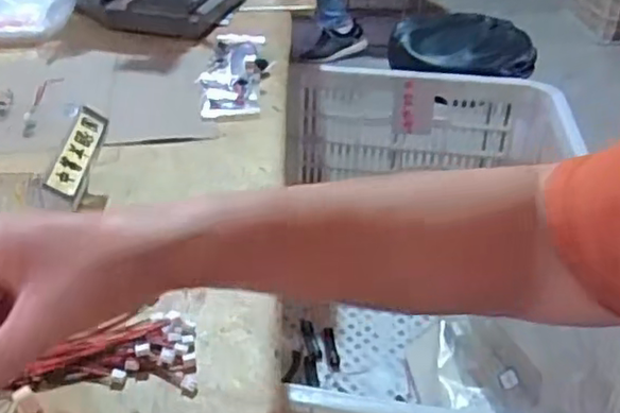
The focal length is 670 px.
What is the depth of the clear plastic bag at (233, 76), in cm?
75.3
